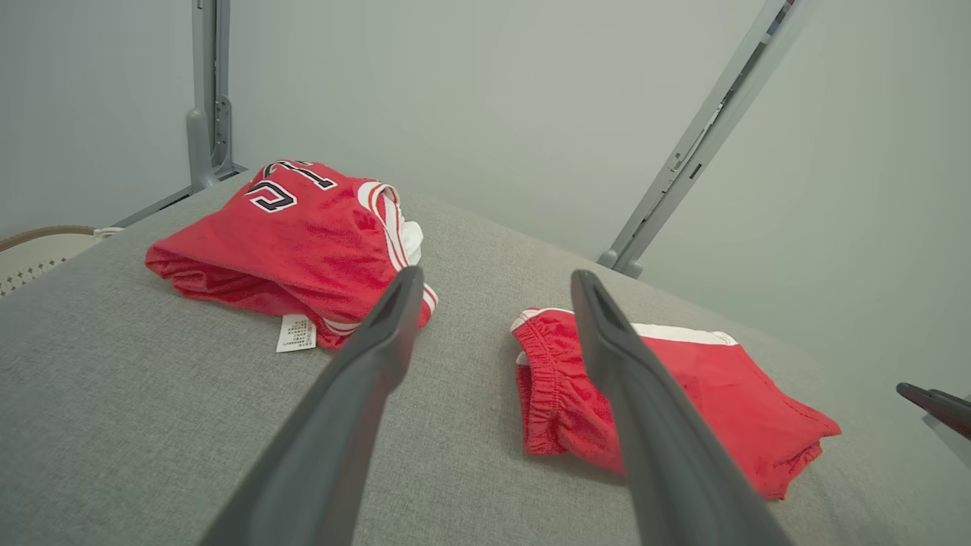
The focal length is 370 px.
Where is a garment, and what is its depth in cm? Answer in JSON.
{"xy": [301, 249], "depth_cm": 24.9}
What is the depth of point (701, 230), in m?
0.859
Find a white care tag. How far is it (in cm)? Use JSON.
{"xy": [298, 331], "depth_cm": 26.1}
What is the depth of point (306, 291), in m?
0.245
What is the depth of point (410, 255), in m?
0.350
